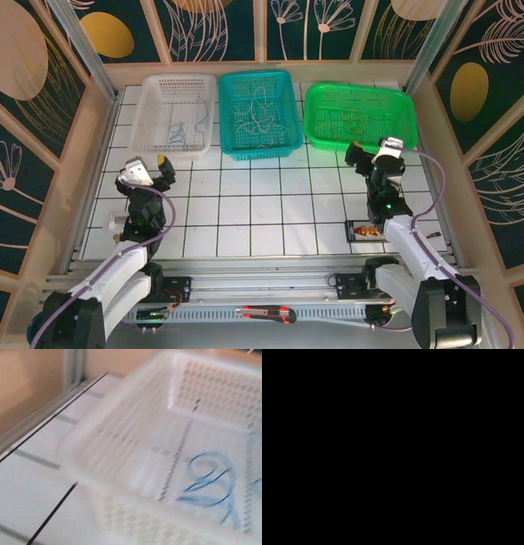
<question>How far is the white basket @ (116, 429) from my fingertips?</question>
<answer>24.6 cm.</answer>
